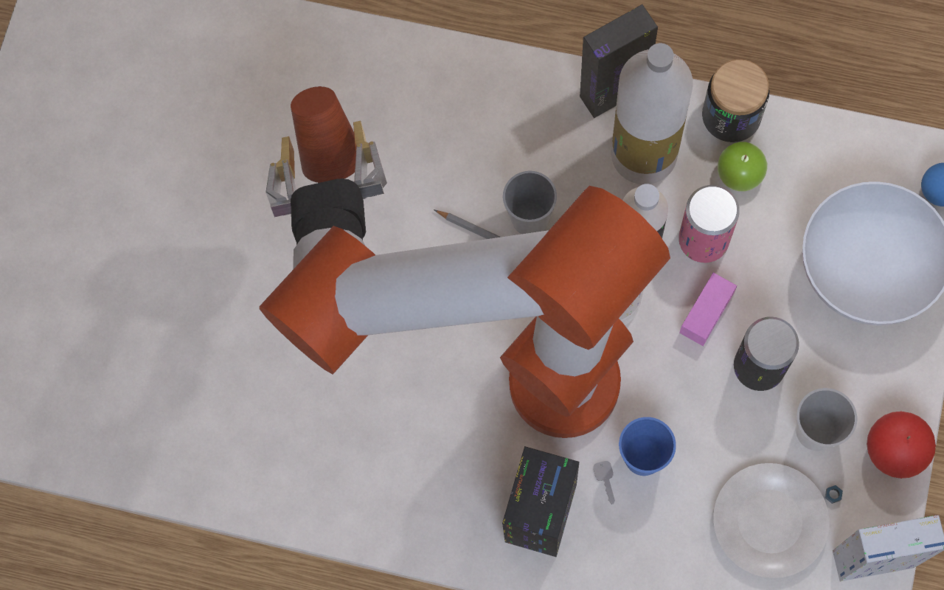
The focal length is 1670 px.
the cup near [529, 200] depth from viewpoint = 2.2 m
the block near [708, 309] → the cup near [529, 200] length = 0.3 m
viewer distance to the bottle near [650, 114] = 2.0 m
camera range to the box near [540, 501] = 1.9 m
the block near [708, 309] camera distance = 2.1 m
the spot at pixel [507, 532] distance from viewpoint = 2.0 m
